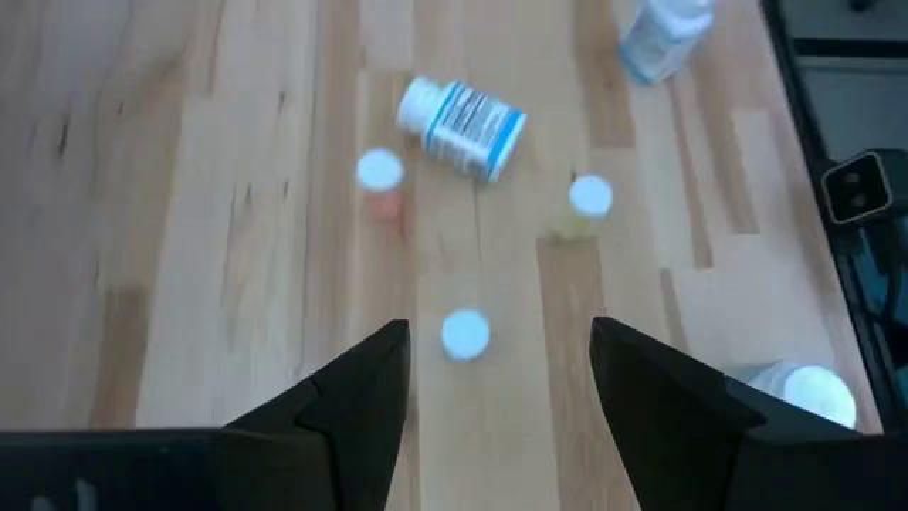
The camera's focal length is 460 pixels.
1. How wide is the small upright bottle, so I know how far to open the claw? In cm, please. Say it as you would aloud.
Three centimetres
2. What is the depth value of the small upright bottle? In cm, please. Say it as you would aloud.
Twenty-five centimetres
